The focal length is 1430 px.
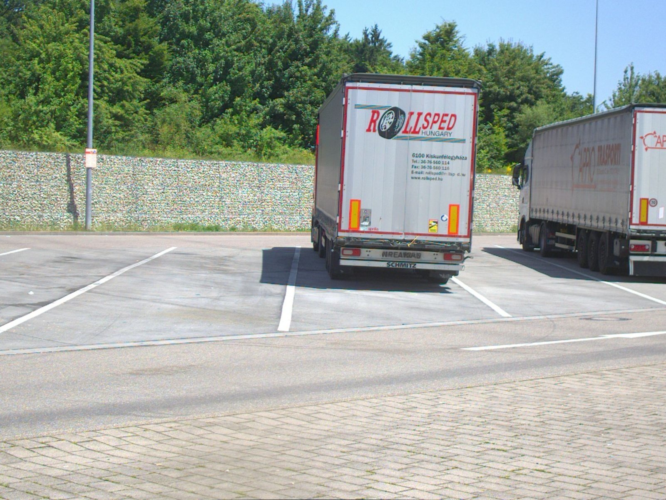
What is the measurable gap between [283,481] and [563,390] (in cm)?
463

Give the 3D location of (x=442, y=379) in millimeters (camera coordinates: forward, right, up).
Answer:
(13253, 1012, -1195)

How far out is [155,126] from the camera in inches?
2173

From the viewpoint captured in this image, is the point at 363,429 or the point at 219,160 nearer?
the point at 363,429

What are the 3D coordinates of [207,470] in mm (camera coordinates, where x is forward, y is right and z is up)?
(7753, -679, -1187)

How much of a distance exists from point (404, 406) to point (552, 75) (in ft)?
205

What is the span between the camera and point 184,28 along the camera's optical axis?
56756 millimetres

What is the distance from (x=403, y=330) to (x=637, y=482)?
462 inches

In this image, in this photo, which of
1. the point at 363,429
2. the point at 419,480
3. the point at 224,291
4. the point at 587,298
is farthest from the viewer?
the point at 587,298

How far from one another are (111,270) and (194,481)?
71.4ft

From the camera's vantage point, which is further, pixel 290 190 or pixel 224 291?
pixel 290 190

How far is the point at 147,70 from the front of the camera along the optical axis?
53494mm

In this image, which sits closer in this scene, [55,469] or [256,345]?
[55,469]

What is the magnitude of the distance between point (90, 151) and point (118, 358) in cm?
3615

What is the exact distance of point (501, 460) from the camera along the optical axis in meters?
8.35

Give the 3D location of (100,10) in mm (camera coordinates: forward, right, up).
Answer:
(55022, -8974, 9181)

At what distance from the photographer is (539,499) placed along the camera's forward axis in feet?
24.2

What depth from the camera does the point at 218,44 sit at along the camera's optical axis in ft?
189

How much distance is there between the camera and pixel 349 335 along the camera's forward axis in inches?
732

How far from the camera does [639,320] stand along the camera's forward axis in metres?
21.8

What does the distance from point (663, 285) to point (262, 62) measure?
2980 centimetres

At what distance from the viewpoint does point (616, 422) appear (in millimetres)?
9848

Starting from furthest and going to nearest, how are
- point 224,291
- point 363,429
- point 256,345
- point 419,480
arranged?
point 224,291, point 256,345, point 363,429, point 419,480
